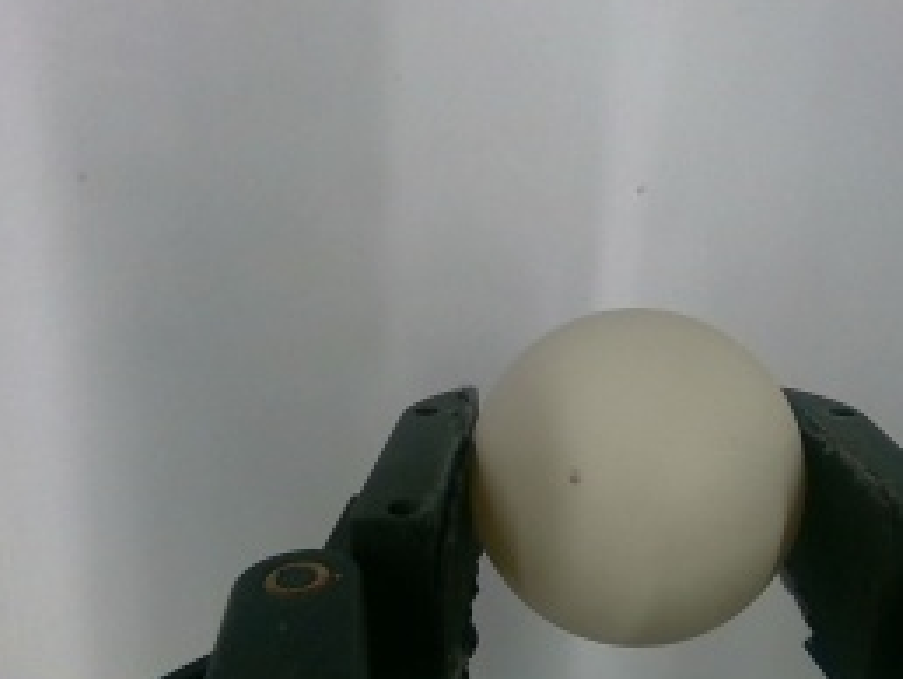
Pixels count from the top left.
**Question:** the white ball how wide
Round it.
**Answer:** approximately 0.03 metres

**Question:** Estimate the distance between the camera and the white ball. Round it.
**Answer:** approximately 0.07 metres

